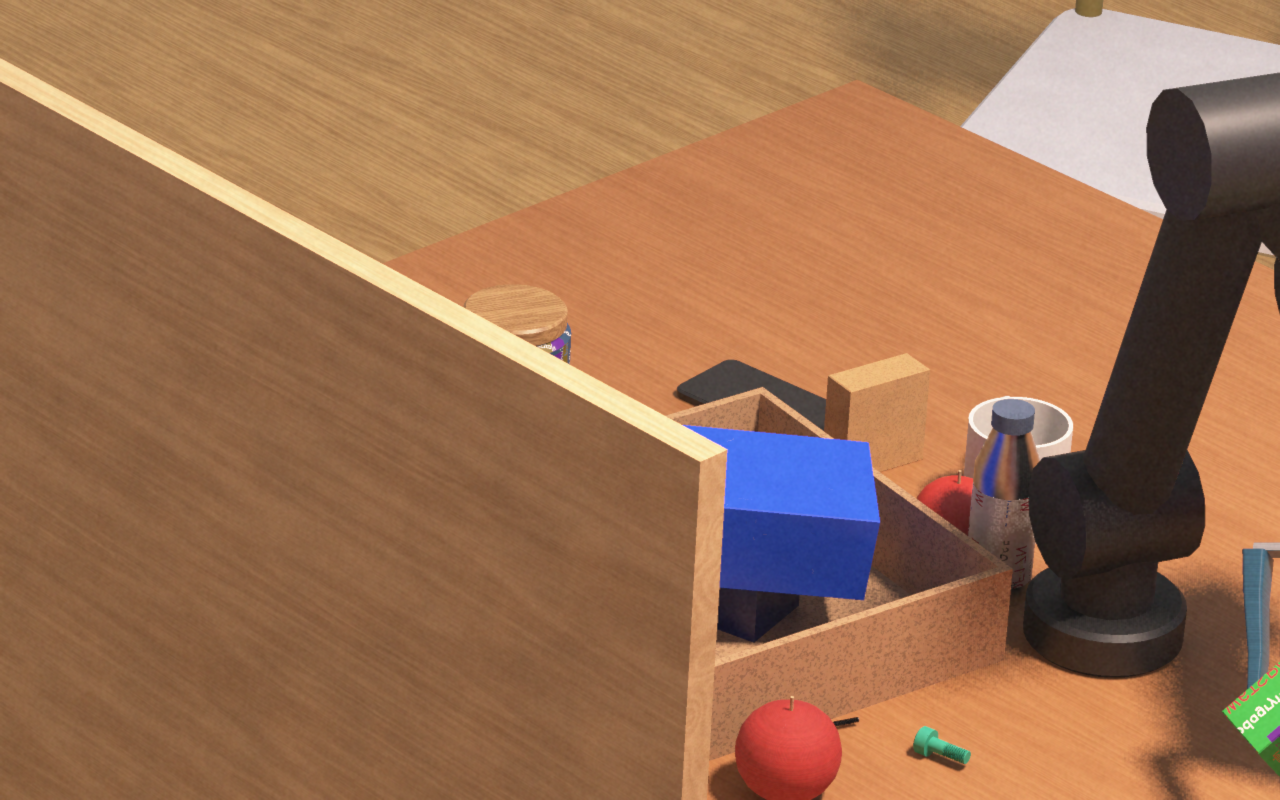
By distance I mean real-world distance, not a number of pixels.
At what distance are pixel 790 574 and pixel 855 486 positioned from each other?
7.6 centimetres

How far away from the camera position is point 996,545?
325.1 cm

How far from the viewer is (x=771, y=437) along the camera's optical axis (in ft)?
10.547

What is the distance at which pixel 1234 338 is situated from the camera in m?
3.651

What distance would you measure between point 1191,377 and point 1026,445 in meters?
0.199

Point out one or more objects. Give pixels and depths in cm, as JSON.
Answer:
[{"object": "box", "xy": [881, 409], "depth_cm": 341.0}]

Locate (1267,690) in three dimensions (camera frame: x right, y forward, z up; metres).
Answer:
(0.394, 2.878, -0.182)

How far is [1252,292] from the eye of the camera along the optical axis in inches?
146.54

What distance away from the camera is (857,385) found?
339.2 centimetres

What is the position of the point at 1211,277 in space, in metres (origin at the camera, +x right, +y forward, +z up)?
(0.373, 2.988, 0.080)

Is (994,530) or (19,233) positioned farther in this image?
(994,530)

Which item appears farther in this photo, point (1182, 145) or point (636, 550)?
point (1182, 145)

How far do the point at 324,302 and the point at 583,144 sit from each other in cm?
287.0

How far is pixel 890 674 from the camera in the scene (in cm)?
315.2

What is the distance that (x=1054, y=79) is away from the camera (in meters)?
4.567

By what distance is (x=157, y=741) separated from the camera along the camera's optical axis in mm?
2867

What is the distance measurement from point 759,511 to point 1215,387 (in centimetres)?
57.9

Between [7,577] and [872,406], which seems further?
[872,406]
